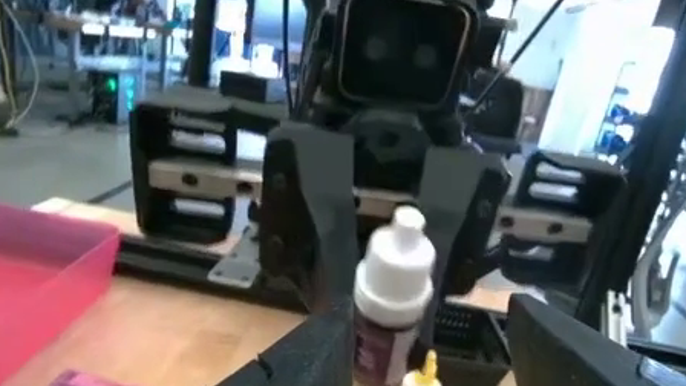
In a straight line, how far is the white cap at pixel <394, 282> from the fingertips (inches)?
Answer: 0.4 in
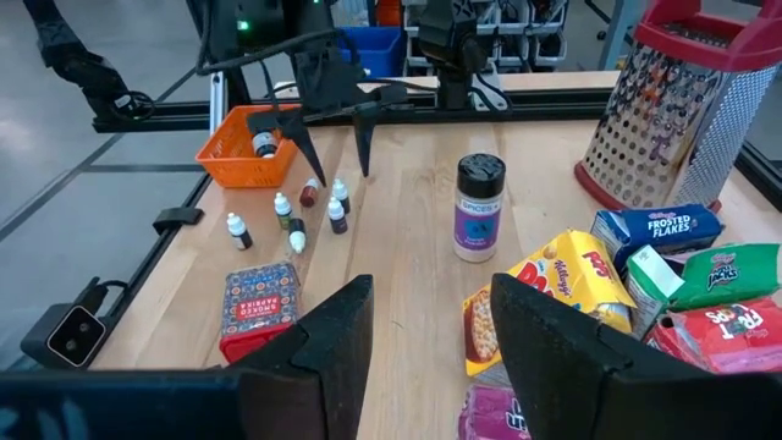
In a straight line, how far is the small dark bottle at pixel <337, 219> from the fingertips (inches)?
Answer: 14.3 in
